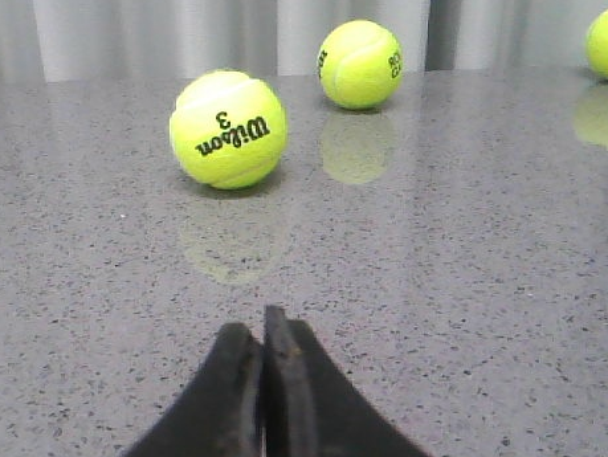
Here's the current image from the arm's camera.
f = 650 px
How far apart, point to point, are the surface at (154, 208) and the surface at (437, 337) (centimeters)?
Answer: approx. 18.0 cm
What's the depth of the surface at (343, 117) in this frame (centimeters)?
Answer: approx. 51.7 cm
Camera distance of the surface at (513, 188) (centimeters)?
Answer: approx. 38.3 cm
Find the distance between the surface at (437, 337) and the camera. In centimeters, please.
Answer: approx. 25.3 cm
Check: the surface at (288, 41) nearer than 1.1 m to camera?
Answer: yes
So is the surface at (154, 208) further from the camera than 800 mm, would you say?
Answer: no
